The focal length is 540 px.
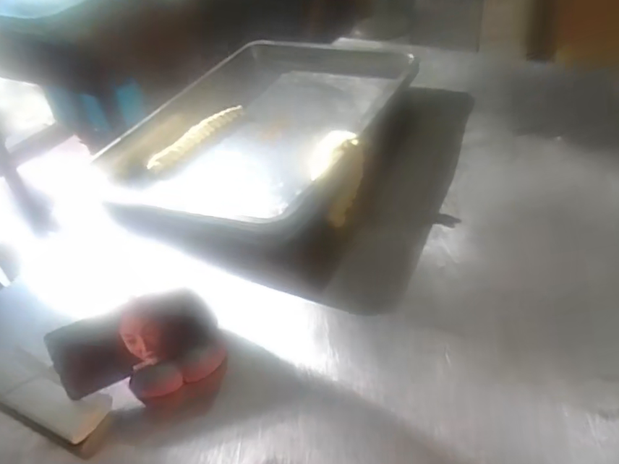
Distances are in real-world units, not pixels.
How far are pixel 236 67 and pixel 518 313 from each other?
34.01 inches

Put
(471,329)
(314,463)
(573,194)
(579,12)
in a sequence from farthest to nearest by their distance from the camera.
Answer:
(579,12)
(573,194)
(471,329)
(314,463)

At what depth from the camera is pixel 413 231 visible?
771 millimetres

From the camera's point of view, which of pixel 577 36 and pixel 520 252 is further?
pixel 577 36

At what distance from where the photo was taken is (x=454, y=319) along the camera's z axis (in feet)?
2.10

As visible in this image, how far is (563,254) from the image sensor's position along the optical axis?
0.70m

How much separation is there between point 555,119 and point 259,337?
72.6 centimetres

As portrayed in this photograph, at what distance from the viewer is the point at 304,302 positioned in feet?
2.26

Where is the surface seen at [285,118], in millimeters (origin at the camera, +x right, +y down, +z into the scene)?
(-45, -220, 1051)

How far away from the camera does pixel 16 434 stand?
587 millimetres

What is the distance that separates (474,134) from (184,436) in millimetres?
701

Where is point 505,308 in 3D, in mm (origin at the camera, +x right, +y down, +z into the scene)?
(235, 91, 644)

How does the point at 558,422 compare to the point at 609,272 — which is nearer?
the point at 558,422

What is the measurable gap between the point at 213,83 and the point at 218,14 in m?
0.60

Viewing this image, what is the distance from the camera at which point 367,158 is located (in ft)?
2.84

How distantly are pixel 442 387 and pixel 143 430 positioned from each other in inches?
12.66

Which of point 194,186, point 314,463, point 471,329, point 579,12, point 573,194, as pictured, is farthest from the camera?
point 579,12

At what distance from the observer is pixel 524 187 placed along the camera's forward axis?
824 mm

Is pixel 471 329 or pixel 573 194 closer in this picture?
pixel 471 329

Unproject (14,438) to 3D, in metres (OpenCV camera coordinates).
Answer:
(-0.316, 0.221, 0.584)

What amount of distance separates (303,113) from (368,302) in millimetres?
506

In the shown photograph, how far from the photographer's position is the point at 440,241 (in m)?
0.75

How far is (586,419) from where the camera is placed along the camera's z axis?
20.94 inches
